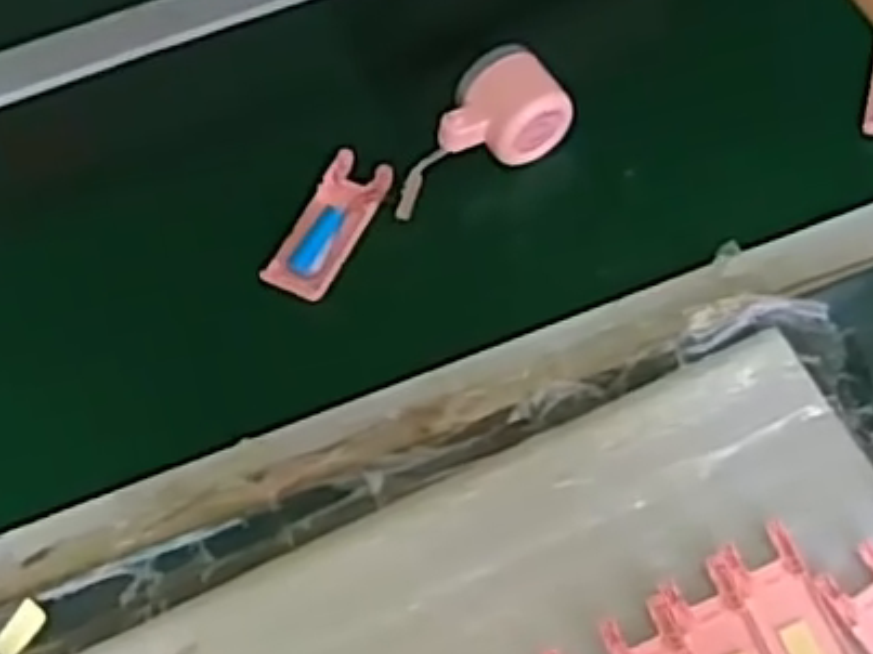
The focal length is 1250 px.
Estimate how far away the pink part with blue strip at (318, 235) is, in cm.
79.6
